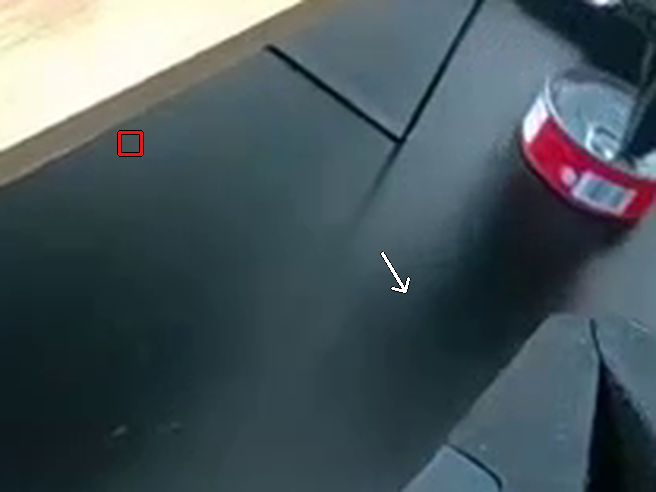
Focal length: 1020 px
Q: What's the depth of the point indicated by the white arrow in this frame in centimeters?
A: 43.6 centimeters
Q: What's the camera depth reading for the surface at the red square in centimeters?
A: 43.8 centimeters
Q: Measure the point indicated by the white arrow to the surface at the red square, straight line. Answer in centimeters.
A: 12.8 centimeters
